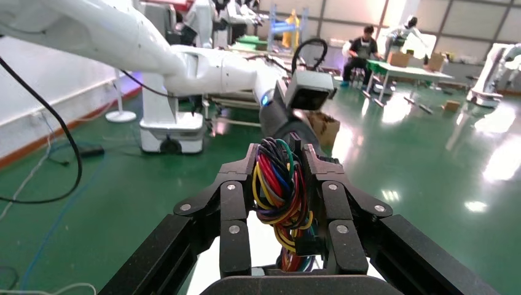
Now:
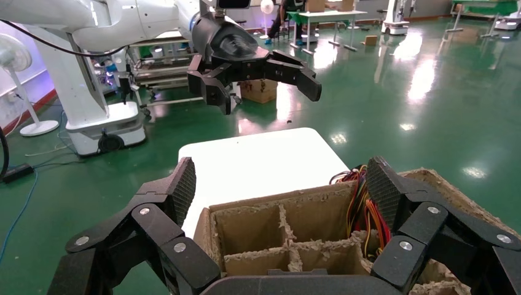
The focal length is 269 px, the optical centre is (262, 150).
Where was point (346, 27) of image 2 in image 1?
[427, 87]
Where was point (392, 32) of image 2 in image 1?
[480, 102]
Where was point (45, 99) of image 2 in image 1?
[133, 93]
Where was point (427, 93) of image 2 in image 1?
[507, 182]
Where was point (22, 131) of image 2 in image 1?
[107, 115]
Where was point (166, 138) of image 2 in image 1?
[219, 154]
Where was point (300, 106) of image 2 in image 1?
[357, 157]
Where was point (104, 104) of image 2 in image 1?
[176, 111]
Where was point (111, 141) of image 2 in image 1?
[171, 145]
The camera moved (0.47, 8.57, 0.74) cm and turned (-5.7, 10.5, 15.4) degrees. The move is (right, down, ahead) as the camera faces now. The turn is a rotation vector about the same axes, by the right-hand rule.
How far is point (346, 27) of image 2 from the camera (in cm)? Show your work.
Match in image 1: (427, 87)
Lens distortion: small
Without the rotation = (427, 87) rotated by (5.7, -10.5, -15.4) degrees = (346, 31)
Parallax in y = 31 − 27 = 4 px, too small to triangulate
Depth ≈ 695.2 cm
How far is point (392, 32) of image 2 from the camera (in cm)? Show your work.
Match in image 1: (480, 102)
Lens distortion: small
Without the rotation = (480, 102) rotated by (5.7, -10.5, -15.4) degrees = (392, 35)
Parallax in y = 35 − 32 = 3 px, too small to triangulate
Depth ≈ 625.3 cm
